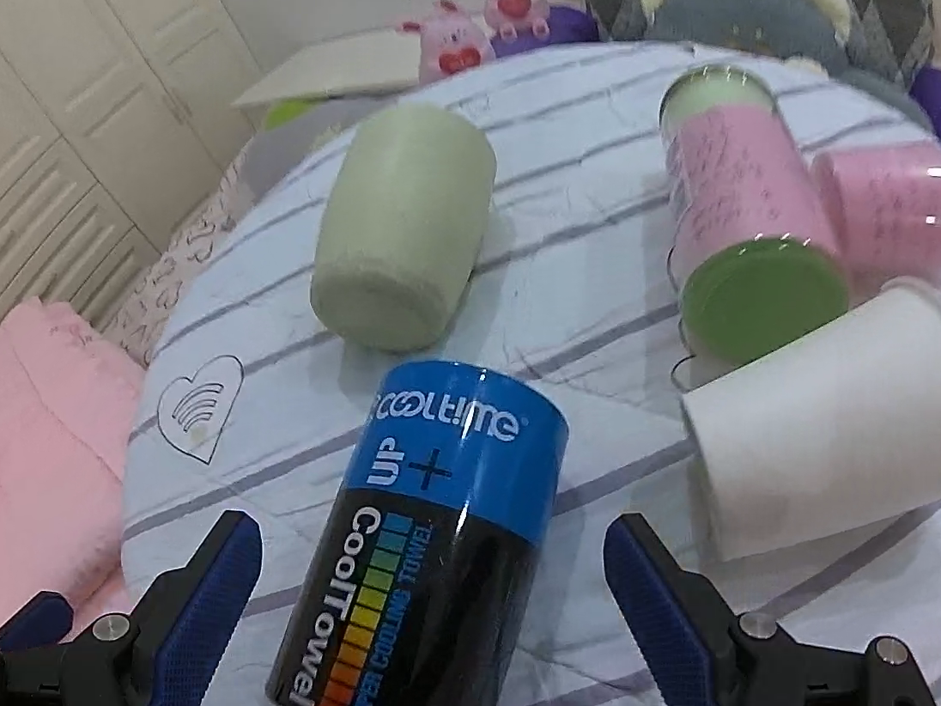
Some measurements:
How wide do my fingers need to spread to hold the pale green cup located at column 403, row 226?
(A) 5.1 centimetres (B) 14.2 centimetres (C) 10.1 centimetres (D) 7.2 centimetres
D
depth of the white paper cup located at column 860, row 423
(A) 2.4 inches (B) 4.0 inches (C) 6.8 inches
B
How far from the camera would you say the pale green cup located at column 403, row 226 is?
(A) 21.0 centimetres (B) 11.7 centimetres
A
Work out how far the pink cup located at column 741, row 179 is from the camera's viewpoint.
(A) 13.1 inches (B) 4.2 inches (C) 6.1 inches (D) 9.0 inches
C
